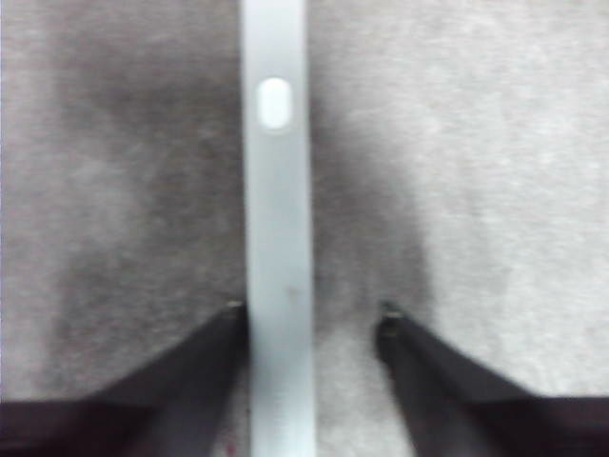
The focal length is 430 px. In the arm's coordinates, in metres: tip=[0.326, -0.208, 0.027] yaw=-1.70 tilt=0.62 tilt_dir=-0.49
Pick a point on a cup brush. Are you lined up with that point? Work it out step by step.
Cup brush: pixel (275, 239)
Where the gripper would land if lowered vertically: (313, 332)
Error right in the image ≈ -0.012 m
Error up in the image ≈ 0.027 m
Image right, in the arm's axes = (cos(yaw), sin(yaw)) = (cos(-1.70), sin(-1.70)) = (-0.129, -0.992)
Image up, in the arm's axes = (-sin(yaw), cos(yaw)) = (0.992, -0.129)
Move = error right · image right + error up · image up = -0.012 · (-0.129, -0.992) + 0.027 · (0.992, -0.129) = (0.028, 0.008) m
New position = tip + move = (0.326, -0.208) + (0.028, 0.008) = (0.354, -0.200) m
Distance to move = √(0.028² + 0.008²) = 0.029 m
Lined up (within 0.02 m)? 0.029 ≥ 0.02, so no
